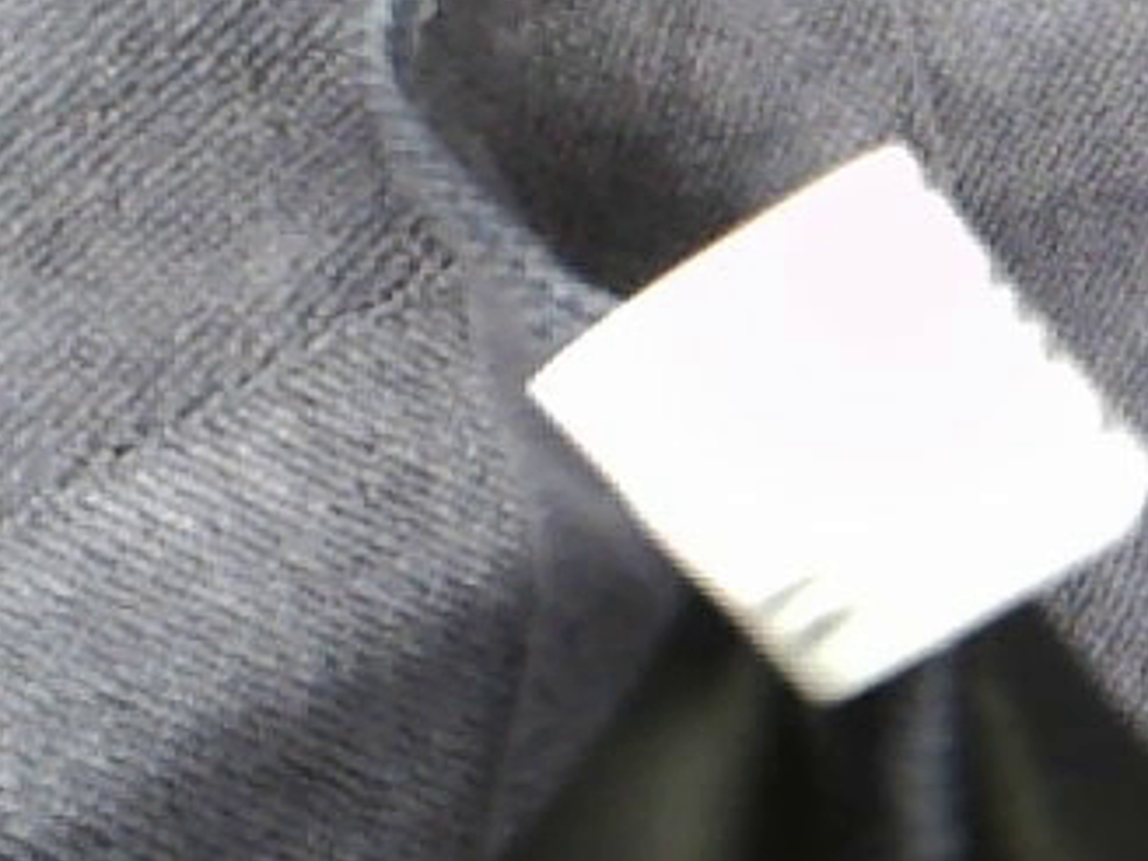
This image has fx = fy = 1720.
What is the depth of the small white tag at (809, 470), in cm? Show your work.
Physical span: about 2.4 cm
Opposite edges: (687, 569), (1018, 304)
Span in the image = sqrt((1018 - 687)^2 + (569 - 304)^2) = 424 px
Distance from the camera = focal length * physical span / span in the image = 1720 * 2.4 / 424 = 9.7 cm
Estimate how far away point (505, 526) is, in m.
0.14
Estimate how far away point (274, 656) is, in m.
0.14
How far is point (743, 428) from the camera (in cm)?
9.6
